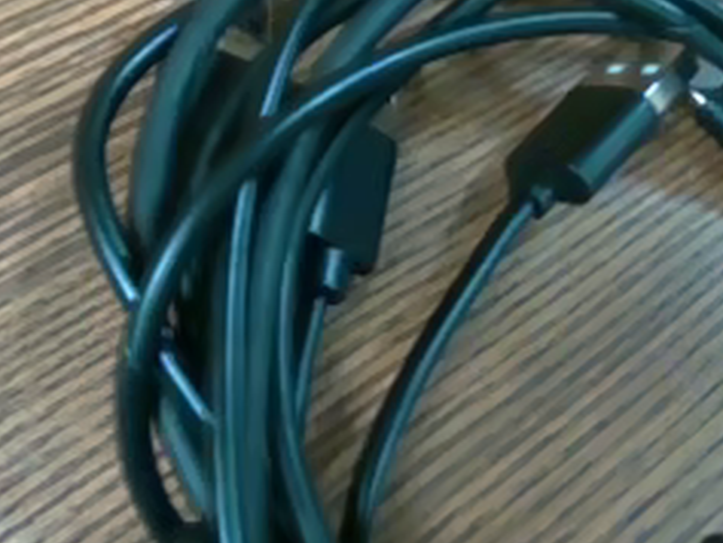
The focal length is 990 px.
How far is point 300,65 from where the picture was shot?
12.6 centimetres

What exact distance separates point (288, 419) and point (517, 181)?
0.046 metres

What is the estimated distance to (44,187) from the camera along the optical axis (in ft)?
0.398

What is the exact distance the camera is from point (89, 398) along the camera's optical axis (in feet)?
0.378

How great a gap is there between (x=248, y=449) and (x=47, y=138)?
4.9 cm

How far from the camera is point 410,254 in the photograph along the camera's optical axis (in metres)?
0.127

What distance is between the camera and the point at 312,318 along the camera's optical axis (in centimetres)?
11.2

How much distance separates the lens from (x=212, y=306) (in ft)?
0.342

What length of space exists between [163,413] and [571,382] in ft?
0.169

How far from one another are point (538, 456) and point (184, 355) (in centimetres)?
4.6

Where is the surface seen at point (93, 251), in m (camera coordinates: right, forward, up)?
(-0.031, 0.120, 0.002)

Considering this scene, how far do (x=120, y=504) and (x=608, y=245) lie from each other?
0.229ft

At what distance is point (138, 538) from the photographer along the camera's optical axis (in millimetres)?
112

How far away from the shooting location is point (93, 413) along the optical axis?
0.115 m

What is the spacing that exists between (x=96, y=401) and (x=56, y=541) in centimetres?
1.5

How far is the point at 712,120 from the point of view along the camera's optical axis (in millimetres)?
136

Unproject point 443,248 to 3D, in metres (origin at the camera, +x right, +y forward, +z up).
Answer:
(0.011, 0.128, 0.003)

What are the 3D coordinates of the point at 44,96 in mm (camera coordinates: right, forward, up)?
(-38, 124, 21)
